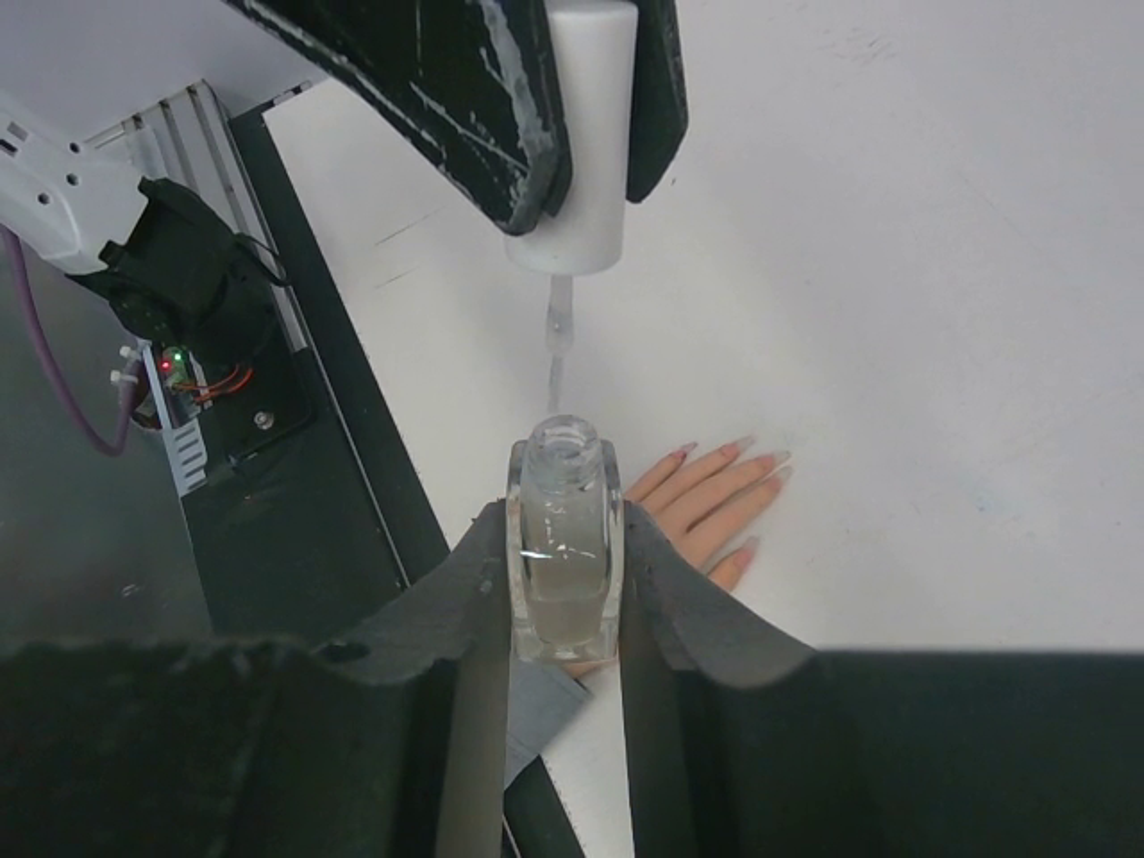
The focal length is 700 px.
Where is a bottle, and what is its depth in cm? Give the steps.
Location: (565, 501)
Edge pixels: (508, 538), (621, 538)
Size in the image = 621 - 508 = 113 px
Real size ≈ 1.9 cm
Depth = focal length × real size / size in the image = 700 × 1.9 / 113 = 11.8 cm
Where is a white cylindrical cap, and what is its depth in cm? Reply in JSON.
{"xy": [594, 31], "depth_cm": 7.5}
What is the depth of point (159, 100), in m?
0.68
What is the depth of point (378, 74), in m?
0.09
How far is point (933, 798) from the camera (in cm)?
3.0
